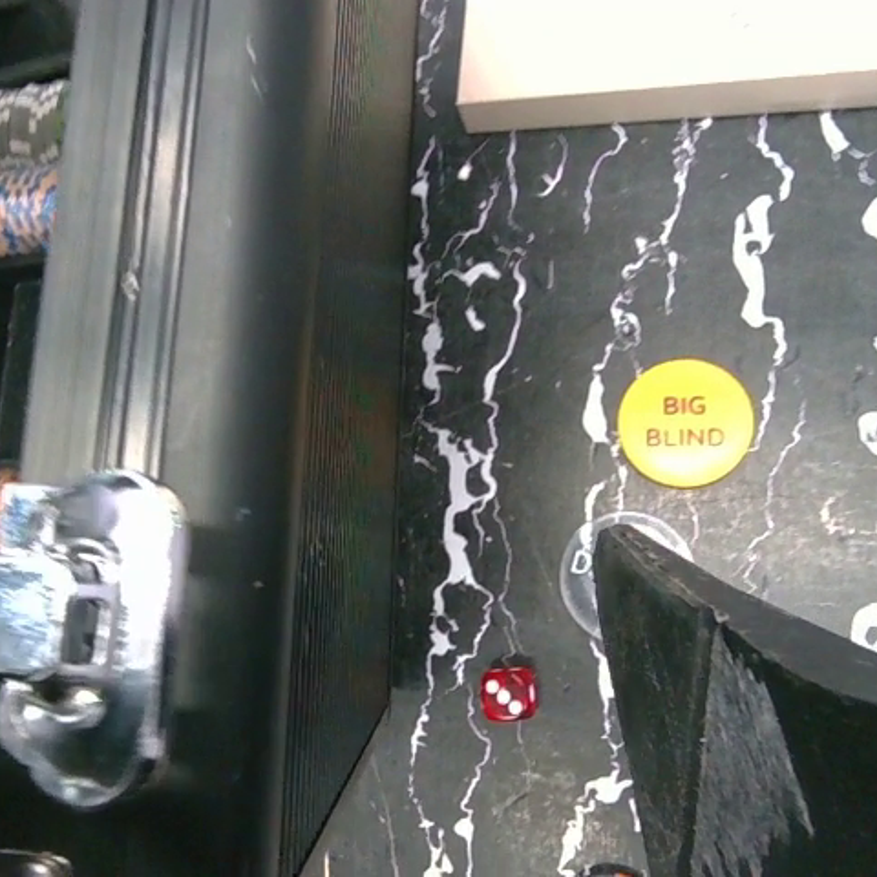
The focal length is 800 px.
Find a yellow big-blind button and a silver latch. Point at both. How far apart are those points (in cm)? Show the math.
Yellow big-blind button: at (687, 410), depth ≈ 29.7 cm
Silver latch: at (64, 620), depth ≈ 7.6 cm
Difference in the image plane ≈ 13.7 cm
Depth difference = 29.7 - 7.6 = 22.1 cm
Distance = √(difference in the image plane² + depth difference²) = √(13.7² + 22.1²) = 26.0 cm
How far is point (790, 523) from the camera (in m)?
0.284
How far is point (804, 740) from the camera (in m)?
0.068
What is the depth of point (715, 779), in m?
0.089
